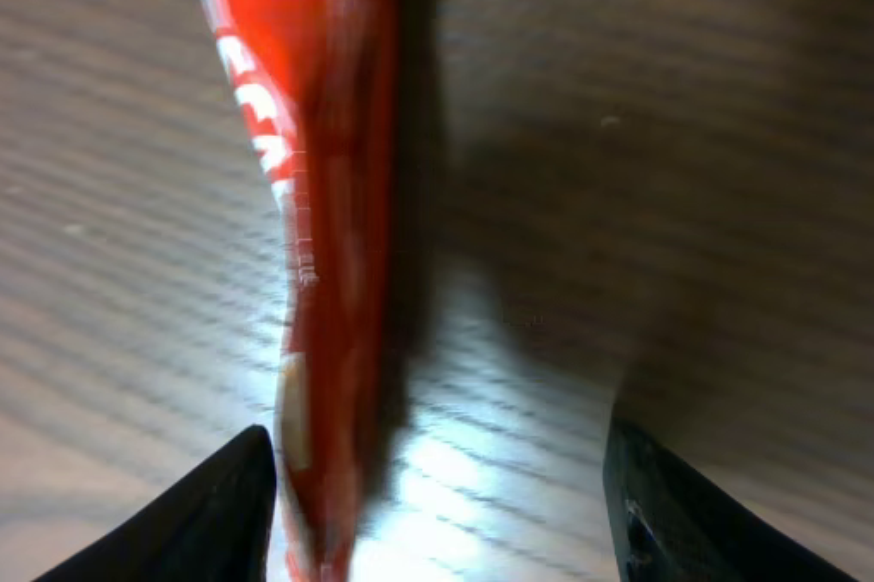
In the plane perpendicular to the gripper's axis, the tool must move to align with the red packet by 15 millimeters left and 71 millimeters up.
